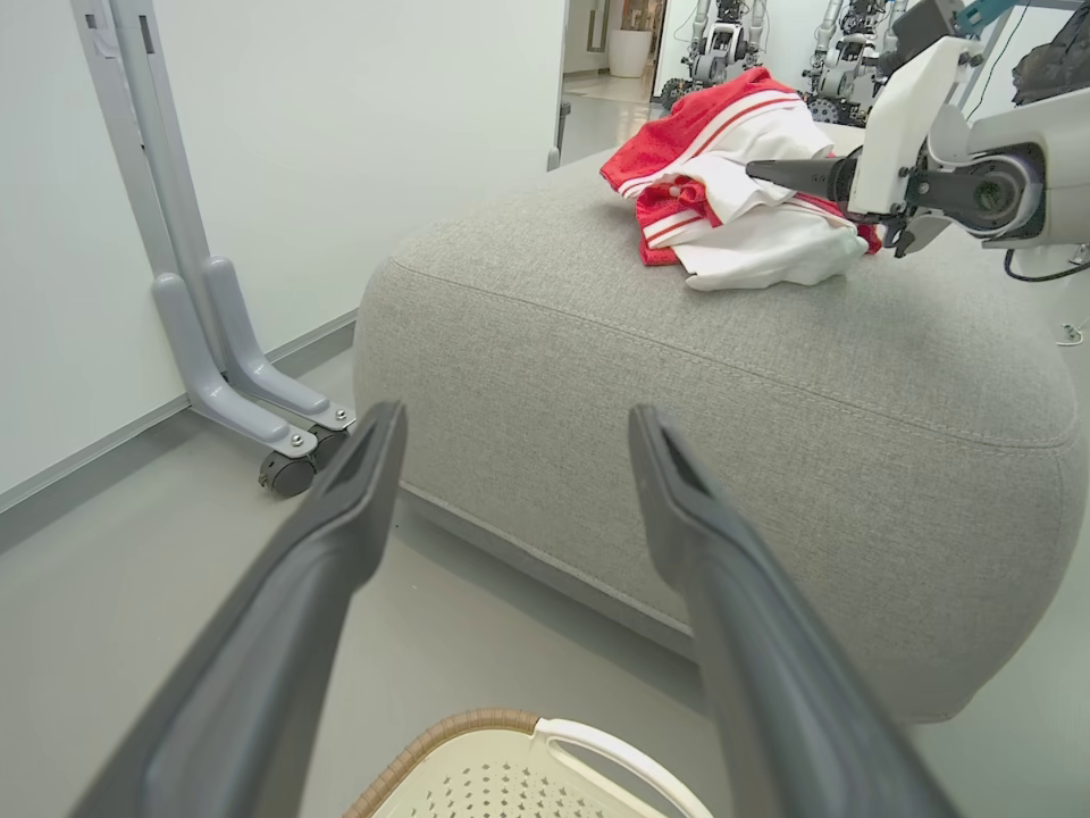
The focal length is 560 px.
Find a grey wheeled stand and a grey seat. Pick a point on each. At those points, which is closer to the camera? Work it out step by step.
Grey wheeled stand: pixel (228, 362), depth ≈ 74.5 cm
Grey seat: pixel (740, 376), depth ≈ 34.7 cm
Comparison: 34.7 < 74.5
Answer: grey seat
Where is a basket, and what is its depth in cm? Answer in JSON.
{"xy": [558, 739], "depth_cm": 32.9}
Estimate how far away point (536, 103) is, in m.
1.25
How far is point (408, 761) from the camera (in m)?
0.32
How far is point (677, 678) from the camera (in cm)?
51.3
